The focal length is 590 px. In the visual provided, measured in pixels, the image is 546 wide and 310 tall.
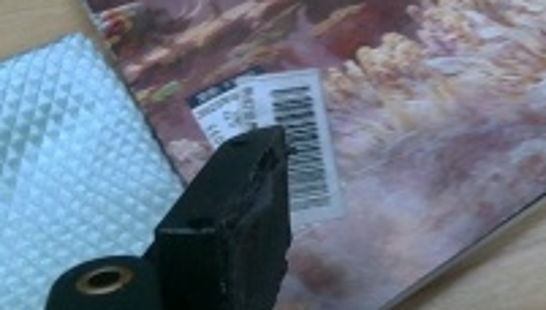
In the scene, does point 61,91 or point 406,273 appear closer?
point 406,273

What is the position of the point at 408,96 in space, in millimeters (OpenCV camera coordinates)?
(34, -15, 144)

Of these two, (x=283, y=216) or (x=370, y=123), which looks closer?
(x=283, y=216)

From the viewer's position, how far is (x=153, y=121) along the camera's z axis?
14.6cm

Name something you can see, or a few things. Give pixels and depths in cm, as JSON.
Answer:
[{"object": "magazine", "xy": [457, 17], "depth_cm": 15.3}]

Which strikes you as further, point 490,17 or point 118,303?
point 490,17

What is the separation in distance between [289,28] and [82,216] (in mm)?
67

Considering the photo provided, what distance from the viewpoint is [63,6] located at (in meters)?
0.17

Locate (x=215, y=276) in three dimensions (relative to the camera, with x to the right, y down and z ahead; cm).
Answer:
(-0.6, 1.4, 7.2)

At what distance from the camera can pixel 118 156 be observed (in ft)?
0.46

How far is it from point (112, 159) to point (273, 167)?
0.06m

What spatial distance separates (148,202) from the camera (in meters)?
0.14

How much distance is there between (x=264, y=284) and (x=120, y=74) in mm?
87

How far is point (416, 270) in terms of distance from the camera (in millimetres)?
123

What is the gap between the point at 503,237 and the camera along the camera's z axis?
12.5cm

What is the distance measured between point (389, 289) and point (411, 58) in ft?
0.20

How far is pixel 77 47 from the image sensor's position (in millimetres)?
149

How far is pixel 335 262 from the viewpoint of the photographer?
0.413 ft
